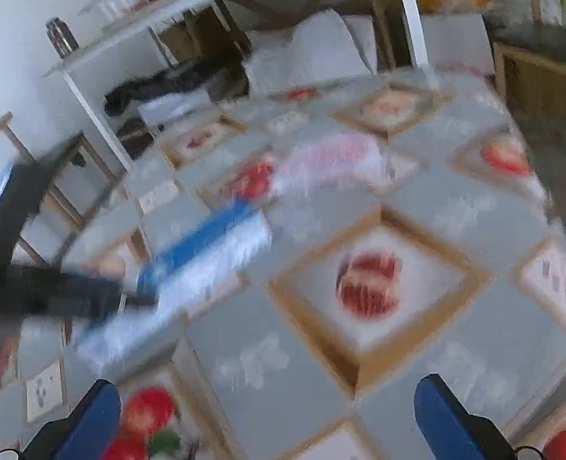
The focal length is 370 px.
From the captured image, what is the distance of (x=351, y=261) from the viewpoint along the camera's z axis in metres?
0.286

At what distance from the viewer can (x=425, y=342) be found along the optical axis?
21.3cm

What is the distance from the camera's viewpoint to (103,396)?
0.305ft

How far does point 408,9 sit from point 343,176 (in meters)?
0.616

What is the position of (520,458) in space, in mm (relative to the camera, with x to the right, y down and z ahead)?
(57, 50, 59)

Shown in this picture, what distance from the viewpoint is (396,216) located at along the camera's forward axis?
306 mm

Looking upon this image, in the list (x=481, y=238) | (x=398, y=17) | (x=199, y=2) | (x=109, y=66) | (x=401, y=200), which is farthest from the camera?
(x=109, y=66)

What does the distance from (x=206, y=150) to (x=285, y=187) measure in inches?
9.41

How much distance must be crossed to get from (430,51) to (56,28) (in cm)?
148.5

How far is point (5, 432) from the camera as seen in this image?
255mm

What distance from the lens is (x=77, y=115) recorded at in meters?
1.638

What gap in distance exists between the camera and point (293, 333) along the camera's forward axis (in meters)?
0.253

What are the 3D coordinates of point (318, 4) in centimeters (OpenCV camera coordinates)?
(18.4, -110.7, 153.5)

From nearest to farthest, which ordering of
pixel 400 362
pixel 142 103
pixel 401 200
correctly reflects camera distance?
pixel 400 362 < pixel 401 200 < pixel 142 103

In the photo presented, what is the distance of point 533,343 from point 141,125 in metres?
1.915

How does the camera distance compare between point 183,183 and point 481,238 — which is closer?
point 481,238

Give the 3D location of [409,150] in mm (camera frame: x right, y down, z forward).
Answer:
(135, -88, 371)

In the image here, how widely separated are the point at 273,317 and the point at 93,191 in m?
1.808

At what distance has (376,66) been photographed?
132.6 cm

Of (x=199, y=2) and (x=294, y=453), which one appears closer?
(x=294, y=453)

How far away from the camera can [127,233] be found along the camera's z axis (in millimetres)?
438

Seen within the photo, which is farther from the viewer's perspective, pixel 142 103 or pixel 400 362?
pixel 142 103

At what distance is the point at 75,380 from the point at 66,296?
149mm
